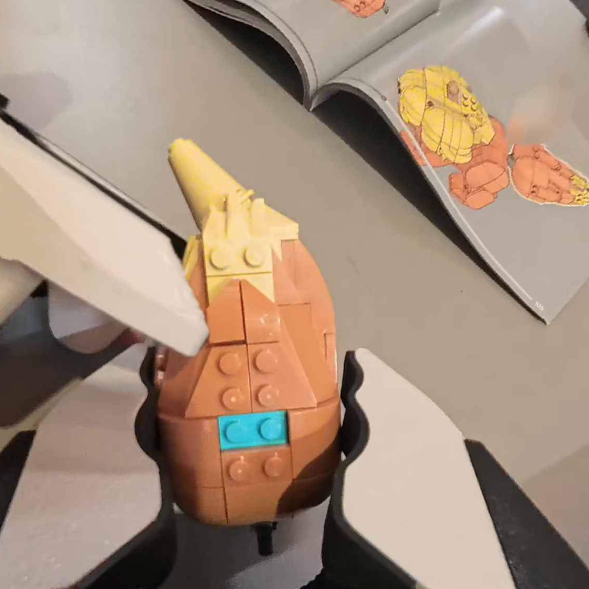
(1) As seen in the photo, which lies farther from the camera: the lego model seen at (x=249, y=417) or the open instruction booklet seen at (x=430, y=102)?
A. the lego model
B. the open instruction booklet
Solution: B. the open instruction booklet
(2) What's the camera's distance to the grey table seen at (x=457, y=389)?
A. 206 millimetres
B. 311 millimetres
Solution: A. 206 millimetres
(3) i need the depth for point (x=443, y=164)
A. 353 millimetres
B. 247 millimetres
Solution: B. 247 millimetres
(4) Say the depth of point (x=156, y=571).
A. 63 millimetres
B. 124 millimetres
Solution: A. 63 millimetres
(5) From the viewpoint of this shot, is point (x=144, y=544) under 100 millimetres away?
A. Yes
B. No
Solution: A. Yes
